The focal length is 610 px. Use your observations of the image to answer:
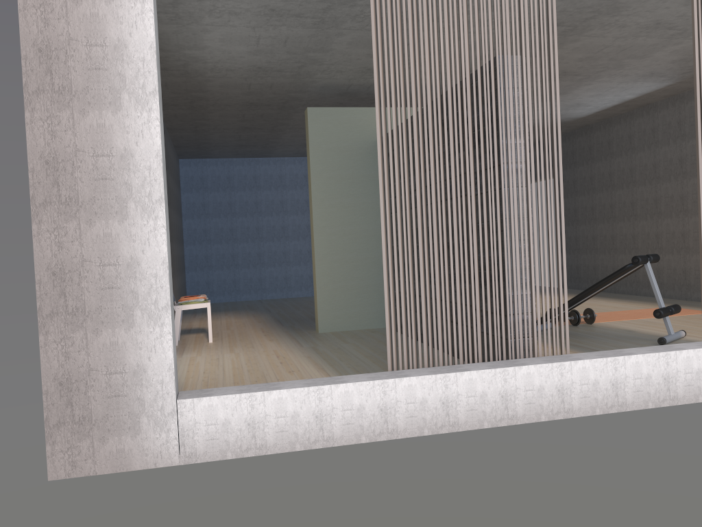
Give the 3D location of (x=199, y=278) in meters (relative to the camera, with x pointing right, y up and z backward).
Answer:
(-2.89, -0.28, -11.63)

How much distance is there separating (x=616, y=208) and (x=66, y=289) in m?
8.73

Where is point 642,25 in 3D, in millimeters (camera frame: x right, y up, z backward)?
(2568, 2098, -5353)

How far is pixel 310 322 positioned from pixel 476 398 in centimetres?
481

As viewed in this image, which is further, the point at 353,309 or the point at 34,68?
the point at 353,309

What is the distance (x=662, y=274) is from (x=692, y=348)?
5.66 meters

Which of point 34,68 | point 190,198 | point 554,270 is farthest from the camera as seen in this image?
point 190,198

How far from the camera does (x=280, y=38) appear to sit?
17.2 feet

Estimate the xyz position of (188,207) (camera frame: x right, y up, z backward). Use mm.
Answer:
(-3086, 1063, -11571)

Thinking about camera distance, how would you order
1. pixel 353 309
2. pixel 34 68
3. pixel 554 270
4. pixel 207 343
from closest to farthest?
pixel 34 68 → pixel 554 270 → pixel 207 343 → pixel 353 309

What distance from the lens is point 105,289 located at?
279 centimetres

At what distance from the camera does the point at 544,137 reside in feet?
11.5

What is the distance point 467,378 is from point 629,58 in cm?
479

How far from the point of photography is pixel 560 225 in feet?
36.4

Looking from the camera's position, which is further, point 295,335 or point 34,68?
point 295,335

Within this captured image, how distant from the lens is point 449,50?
133 inches

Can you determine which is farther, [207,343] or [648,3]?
[207,343]

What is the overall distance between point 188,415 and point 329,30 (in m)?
3.53

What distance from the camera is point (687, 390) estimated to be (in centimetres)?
348

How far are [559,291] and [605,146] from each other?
7079 millimetres

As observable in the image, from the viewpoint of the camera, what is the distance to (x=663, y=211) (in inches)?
336

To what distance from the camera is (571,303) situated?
5.69 m

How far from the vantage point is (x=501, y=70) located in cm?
343
